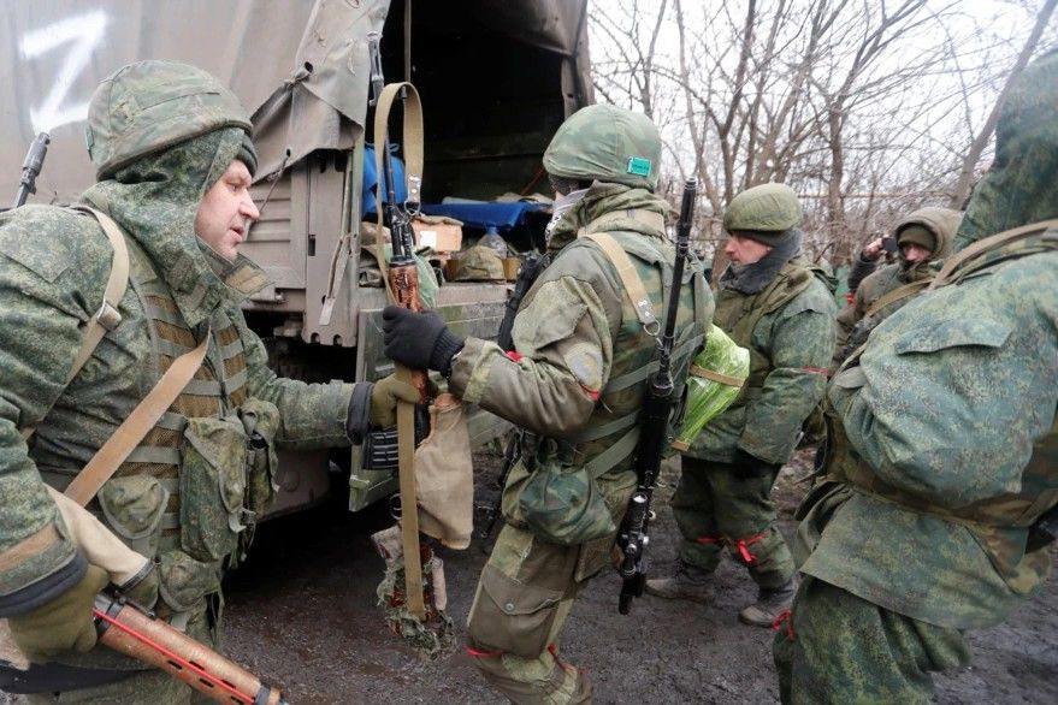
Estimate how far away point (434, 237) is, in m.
3.518
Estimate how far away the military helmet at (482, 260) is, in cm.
373.0
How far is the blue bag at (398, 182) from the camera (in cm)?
287.5
